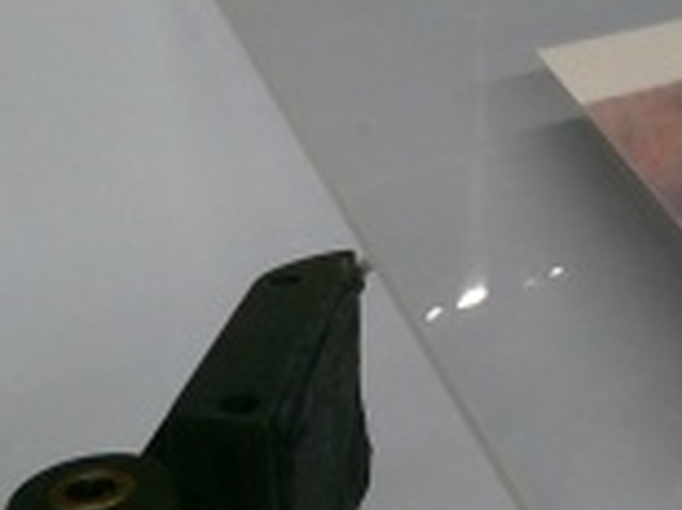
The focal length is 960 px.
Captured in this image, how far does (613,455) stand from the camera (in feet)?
0.698

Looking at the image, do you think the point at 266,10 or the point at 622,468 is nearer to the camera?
the point at 622,468

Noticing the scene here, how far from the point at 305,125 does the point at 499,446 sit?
0.316 feet

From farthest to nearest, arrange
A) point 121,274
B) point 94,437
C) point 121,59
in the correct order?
point 121,59
point 121,274
point 94,437

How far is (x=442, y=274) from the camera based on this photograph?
0.765 feet

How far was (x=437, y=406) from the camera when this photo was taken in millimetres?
215

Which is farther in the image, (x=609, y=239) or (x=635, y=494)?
(x=609, y=239)

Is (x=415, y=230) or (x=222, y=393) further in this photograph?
(x=415, y=230)

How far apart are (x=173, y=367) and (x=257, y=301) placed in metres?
0.120

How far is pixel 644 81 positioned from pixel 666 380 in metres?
0.076

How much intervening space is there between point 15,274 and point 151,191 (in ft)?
0.118

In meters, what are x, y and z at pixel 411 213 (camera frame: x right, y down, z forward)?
(0.018, -0.010, 0.242)

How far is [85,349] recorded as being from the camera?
0.214 meters

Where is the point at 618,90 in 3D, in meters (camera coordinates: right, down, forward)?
(0.069, -0.041, 0.235)

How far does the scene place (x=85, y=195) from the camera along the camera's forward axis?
0.235 meters

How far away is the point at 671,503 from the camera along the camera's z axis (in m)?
0.208

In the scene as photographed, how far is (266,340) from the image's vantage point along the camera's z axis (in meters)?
0.090

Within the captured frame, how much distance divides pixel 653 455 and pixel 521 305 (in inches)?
1.90

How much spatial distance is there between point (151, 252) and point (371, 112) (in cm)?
6.9

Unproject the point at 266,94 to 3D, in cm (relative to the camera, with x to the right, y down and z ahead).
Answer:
(-1.8, -4.1, 25.7)

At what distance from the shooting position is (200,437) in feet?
0.252

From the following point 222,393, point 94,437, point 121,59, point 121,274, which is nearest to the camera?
point 222,393

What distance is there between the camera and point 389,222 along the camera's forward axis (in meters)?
0.239
